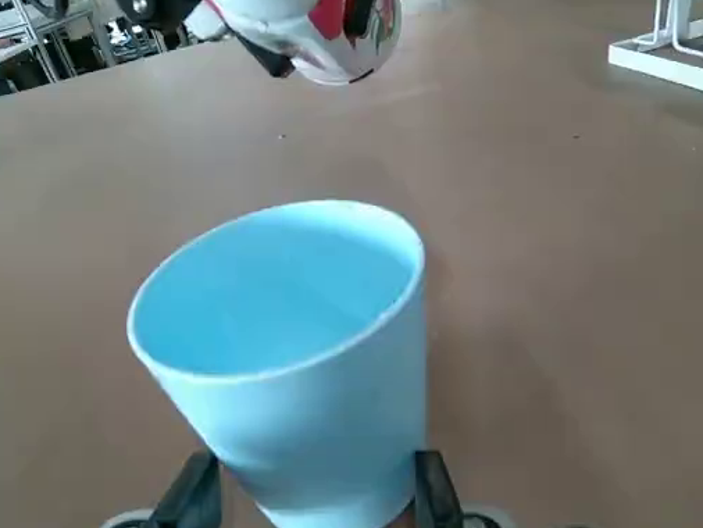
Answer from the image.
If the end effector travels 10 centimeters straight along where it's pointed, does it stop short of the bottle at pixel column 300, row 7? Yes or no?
No.
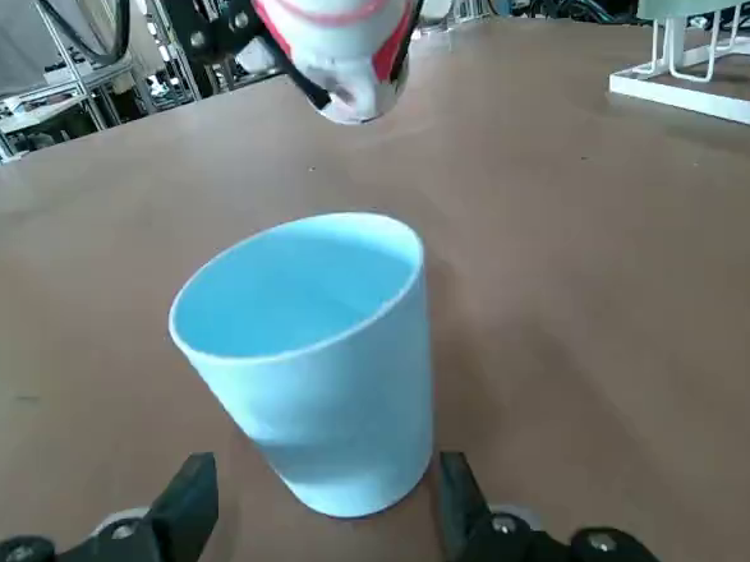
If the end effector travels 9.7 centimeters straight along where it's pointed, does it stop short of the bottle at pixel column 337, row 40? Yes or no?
No.
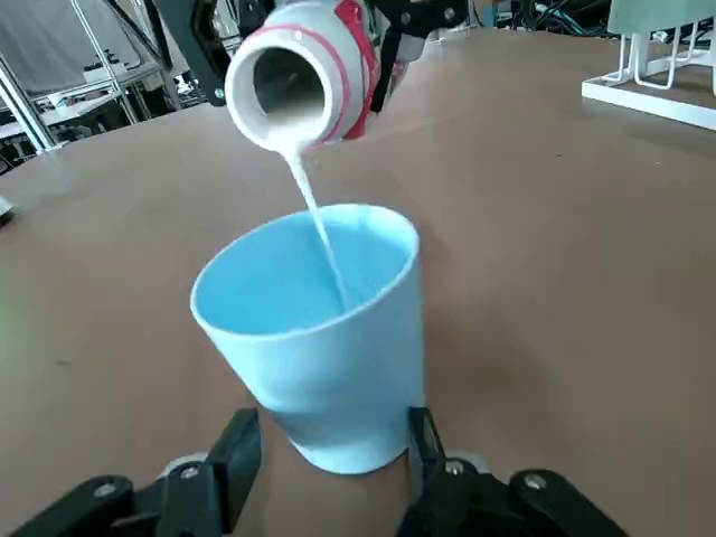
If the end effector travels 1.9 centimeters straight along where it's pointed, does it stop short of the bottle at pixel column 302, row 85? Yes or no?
No.
